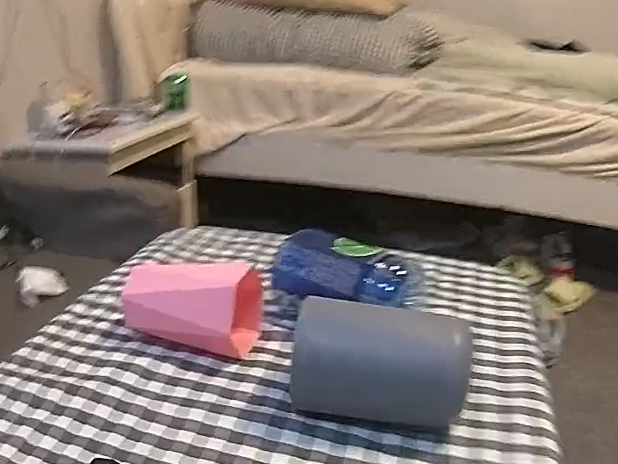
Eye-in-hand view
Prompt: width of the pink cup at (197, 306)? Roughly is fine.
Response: Approx. 6 centimeters.

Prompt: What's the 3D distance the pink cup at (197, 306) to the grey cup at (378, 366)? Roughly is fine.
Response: Approx. 14 centimeters.

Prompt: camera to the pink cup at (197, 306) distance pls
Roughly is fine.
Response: Approx. 36 centimeters.

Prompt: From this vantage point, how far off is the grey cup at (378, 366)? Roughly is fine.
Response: Approx. 30 centimeters.

